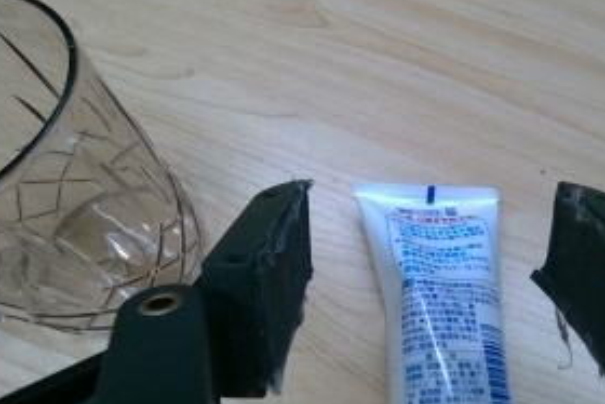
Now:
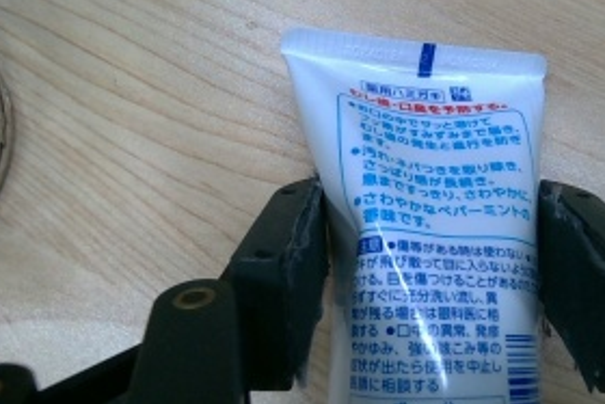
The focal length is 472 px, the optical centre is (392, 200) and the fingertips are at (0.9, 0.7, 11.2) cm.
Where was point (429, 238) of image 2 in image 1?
[437, 279]
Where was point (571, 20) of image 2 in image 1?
[514, 171]
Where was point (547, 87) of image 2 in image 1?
[501, 207]
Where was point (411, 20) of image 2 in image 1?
[424, 175]
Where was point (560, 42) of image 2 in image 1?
[509, 183]
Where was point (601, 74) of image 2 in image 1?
[534, 199]
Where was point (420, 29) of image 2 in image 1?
[428, 179]
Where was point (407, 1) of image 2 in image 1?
[421, 165]
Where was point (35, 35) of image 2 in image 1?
[215, 190]
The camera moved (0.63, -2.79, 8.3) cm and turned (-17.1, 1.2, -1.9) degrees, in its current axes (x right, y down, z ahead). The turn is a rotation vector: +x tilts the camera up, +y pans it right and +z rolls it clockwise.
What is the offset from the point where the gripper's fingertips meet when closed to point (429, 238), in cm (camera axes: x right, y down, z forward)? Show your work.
Match in image 1: (437, 279)
Lens distortion: small
Without the rotation = (437, 279) rotated by (17.1, -1.2, 1.9) degrees = (426, 138)
Parallax in y = 138 - 238 = -100 px
Pixels from centre = 138 - 200 = -62 px
Depth = (focal length * move down - pixels from centre * move ahead) / parallax = (472 * (-2.79) - (-62) * 8.3) / (-100) = (-1316.88 - (-514.6)) / (-100) = -802.28 / (-100) = 8.0 cm
Right of the camera = (x - centre x) * depth / focal length = (429 - 392) * 8.0 / 472 = 0.6 cm
Down from the camera = (y - centre y) * depth / focal length = (238 - 200) * 8.0 / 472 = 0.6 cm
Offset = (right, down, depth) - fingertips = (0.6, 0.6, 8.0) - (0.9, 0.7, 11.2) = (-0.3, -0.1, -3.2) cm
Between the fingers? maybe
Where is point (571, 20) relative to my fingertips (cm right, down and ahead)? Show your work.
Match in image 1: (514, 171)
Lens distortion: small
Without the rotation = (514, 171) rotated by (17.1, -1.2, 1.9) degrees = (514, 27)
Parallax in x = 514 - 571 = -57 px
Pixels from centre = 514 - 392 = 122 px
Depth = (focal length * move right - pixels from centre * move ahead) / parallax = (472 * 0.63 - 122 * 8.3) / (-57) = (297.36 - 1012.6) / (-57) = -715.24 / (-57) = 12.5 cm
Right of the camera = (x - centre x) * depth / focal length = (571 - 392) * 12.5 / 472 = 4.7 cm
Down from the camera = (y - centre y) * depth / focal length = (20 - 200) * 12.5 / 472 = -4.8 cm
Offset = (right, down, depth) - fingertips = (4.7, -4.8, 12.5) - (0.9, 0.7, 11.2) = (3.8, -5.5, 1.3) cm
Between the fingers? no
